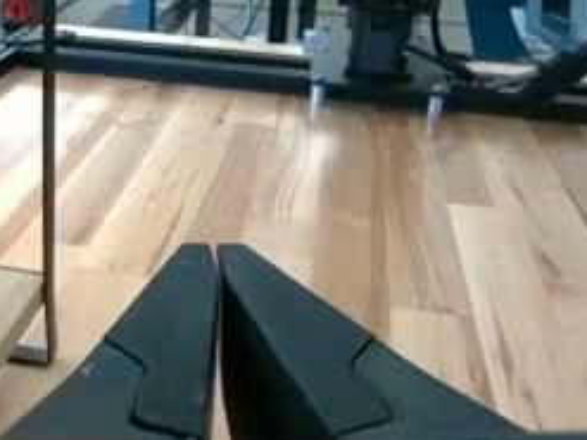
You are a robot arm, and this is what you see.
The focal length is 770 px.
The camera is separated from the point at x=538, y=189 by 608mm.
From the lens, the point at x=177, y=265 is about 98mm away.
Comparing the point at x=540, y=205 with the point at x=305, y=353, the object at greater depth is the point at x=540, y=205.
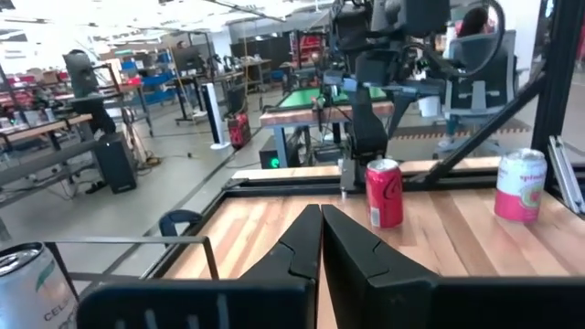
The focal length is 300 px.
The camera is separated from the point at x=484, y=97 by 2254mm.
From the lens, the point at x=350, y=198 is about 699mm away.
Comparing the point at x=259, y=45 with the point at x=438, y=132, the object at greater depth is the point at x=259, y=45.
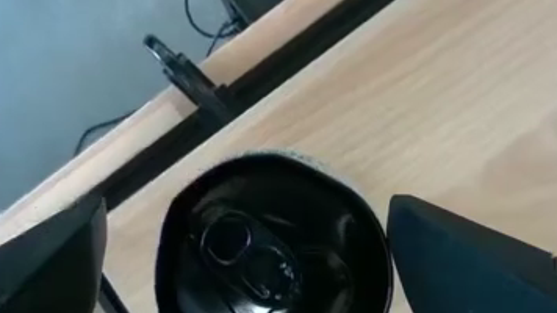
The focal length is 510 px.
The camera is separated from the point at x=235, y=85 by 296mm.
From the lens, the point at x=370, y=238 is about 111mm away.
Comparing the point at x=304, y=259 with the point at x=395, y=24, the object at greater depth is the point at x=395, y=24.
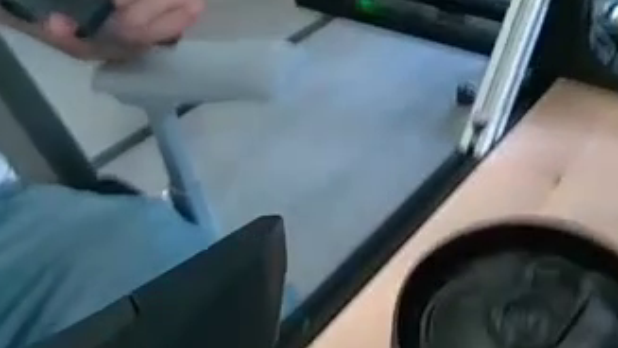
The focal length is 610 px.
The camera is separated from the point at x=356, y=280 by 336mm.
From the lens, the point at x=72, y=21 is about 412mm away.
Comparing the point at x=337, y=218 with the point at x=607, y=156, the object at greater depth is the point at x=337, y=218.
